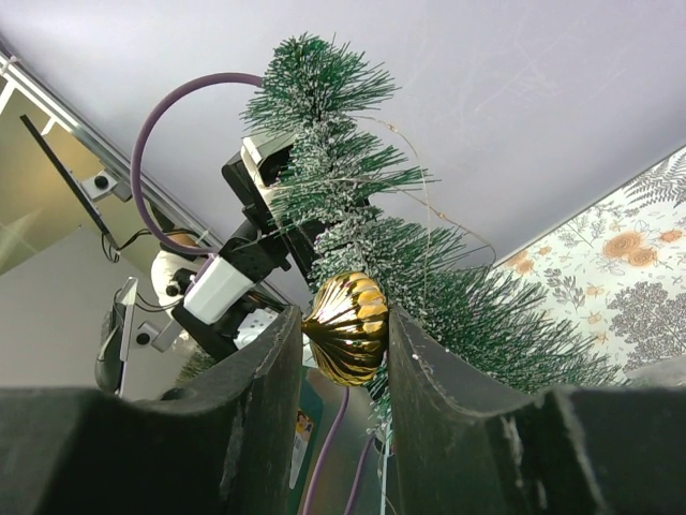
Q: Hey, is the glittery gold ornament at (346, 326) within 3.4 cm of your fingertips right now?
a. No
b. Yes
A: b
